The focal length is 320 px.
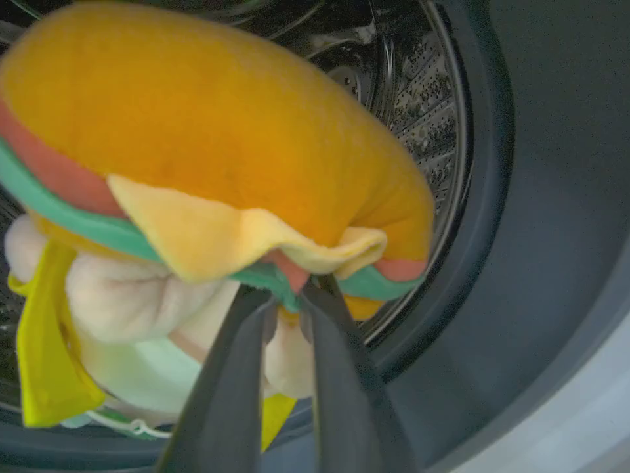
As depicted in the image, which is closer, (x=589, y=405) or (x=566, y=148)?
(x=566, y=148)

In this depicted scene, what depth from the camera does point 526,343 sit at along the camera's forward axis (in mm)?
140

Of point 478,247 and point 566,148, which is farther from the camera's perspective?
point 478,247

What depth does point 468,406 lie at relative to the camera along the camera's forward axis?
0.165 m

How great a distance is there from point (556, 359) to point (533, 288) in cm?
3.0

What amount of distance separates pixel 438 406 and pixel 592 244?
0.116 metres

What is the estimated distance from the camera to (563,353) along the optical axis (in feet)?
0.429

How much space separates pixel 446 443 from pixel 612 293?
10.9cm

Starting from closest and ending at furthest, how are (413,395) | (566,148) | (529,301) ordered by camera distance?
(566,148) → (529,301) → (413,395)

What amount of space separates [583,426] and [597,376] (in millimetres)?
43

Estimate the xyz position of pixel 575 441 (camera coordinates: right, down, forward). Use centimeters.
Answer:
(15.7, 12.4, 19.7)

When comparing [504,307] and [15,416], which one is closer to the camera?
[504,307]

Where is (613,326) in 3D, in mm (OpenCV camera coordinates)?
(108, 32, 119)

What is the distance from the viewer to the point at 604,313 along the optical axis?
4.61 inches

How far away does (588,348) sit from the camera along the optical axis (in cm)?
12.6

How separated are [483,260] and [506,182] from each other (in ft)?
0.134

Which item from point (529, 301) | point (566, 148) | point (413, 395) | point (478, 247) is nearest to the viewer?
point (566, 148)

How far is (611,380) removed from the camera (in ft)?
0.587

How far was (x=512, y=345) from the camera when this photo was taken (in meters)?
0.147

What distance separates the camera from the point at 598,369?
6.67 inches

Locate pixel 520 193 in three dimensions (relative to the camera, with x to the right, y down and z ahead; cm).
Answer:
(8.1, -1.7, 13.0)

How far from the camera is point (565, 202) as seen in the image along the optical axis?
11.2 cm

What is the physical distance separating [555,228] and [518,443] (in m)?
0.159
